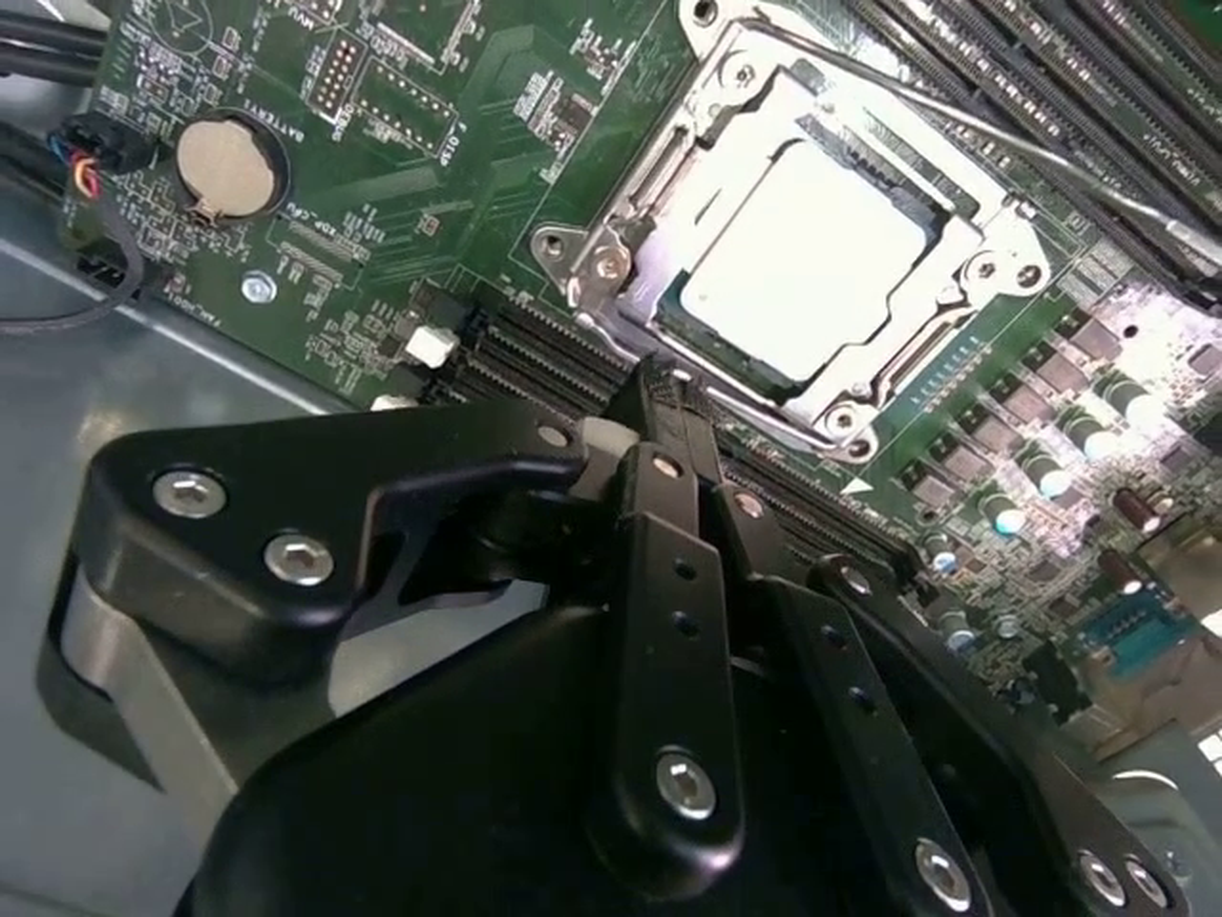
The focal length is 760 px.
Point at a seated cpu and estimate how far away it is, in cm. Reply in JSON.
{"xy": [814, 256], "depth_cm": 16.4}
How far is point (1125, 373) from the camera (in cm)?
18.5
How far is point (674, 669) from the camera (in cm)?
7.5
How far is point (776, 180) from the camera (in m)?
0.15
